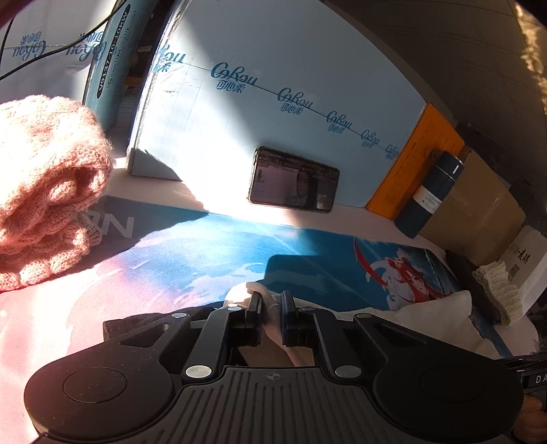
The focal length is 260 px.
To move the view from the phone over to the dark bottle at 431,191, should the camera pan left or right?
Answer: right
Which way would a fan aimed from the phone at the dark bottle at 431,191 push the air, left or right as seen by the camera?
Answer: right
